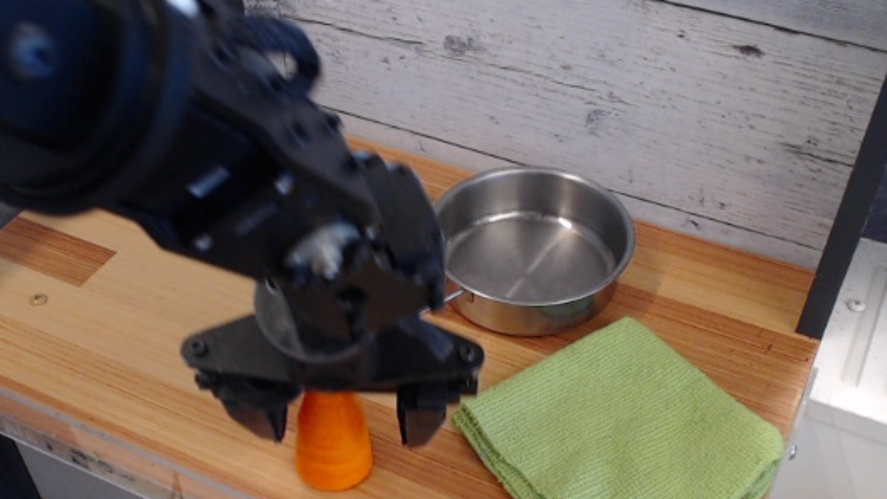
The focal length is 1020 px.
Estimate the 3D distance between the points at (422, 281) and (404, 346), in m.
0.08
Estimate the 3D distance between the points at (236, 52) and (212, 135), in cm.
2.6
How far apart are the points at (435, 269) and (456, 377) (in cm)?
7.4
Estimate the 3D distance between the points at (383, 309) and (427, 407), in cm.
8.6
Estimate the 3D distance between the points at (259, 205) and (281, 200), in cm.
0.5
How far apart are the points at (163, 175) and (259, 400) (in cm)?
17.2
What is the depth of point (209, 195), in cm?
21.0
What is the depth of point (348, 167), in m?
0.23
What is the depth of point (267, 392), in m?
0.36
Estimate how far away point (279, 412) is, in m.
0.39
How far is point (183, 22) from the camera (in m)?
0.17
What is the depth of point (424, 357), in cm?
34.4
